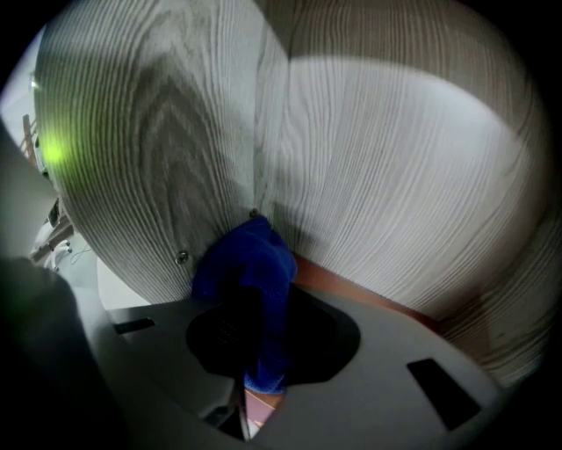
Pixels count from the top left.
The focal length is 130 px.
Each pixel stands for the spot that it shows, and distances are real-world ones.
**Checking: how far is pixel <300, 251> from pixel <370, 122>? Tell me briefly.**
~13.2 cm

**Can you tell how far pixel <300, 251> is from the camera? Answer in a sentence.**
The depth is 14.7 cm.

**How far away does pixel <284, 107> sit from the point where this was shot? Tell me briefly.**
Close to 8.4 cm.

**At what distance from the camera does pixel <214, 192> appear? Tell me briefly.**
Around 7.3 cm.

**distance camera pixel <279, 215>
Answer in a sentence.**
It's about 13.8 cm away.

**closer one? pixel <364, 248> / pixel <370, 122>
Tell me briefly.**
Pixel <370, 122>, by the look of it.

**Tell me the distance between the camera and pixel <348, 214>. Tell me briefly.**
Around 9.9 cm.

